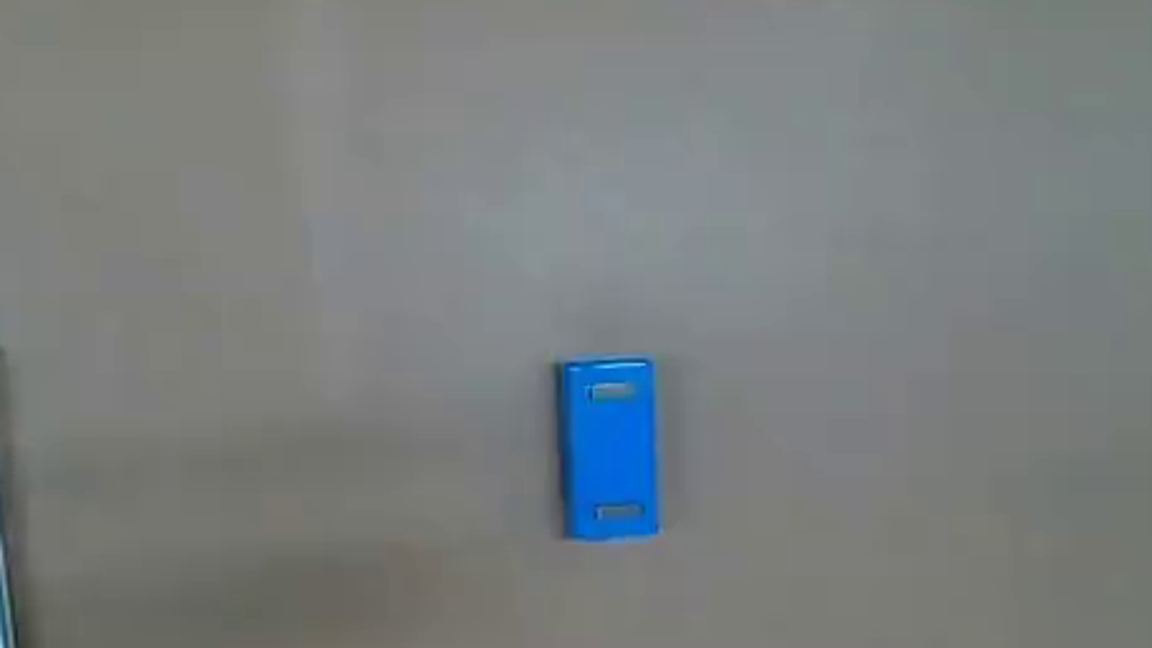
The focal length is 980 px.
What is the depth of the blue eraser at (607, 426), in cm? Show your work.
Real size ~ 10.8 cm
Opposite edges: (605, 358), (611, 537)
Apparent size = sqrt((611 - 605)**2 + (537 - 358)**2) = 179 px
Distance = focal length * real size / apparent size = 980 * 10.8 / 179 = 59.1 cm
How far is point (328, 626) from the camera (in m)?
0.620
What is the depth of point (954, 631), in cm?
62.7
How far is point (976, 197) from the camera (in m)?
0.596
